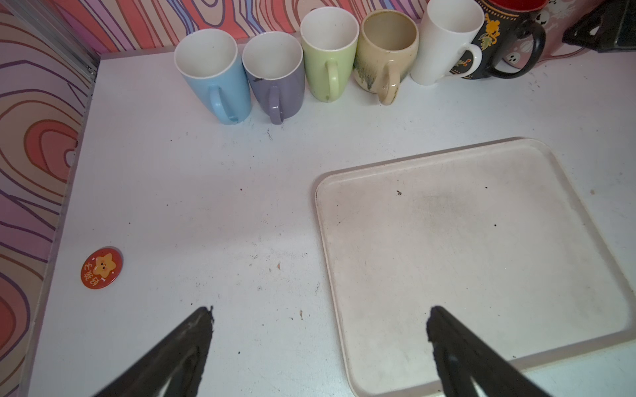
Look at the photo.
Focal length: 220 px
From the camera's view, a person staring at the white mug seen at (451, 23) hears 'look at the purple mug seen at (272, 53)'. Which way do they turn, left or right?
left
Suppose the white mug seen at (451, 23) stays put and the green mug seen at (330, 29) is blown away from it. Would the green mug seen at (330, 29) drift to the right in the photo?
no
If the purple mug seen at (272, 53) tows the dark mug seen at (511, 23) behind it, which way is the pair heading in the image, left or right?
left
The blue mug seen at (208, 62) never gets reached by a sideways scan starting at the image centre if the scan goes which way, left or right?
right
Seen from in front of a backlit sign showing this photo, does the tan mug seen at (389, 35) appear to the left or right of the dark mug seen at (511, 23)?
left
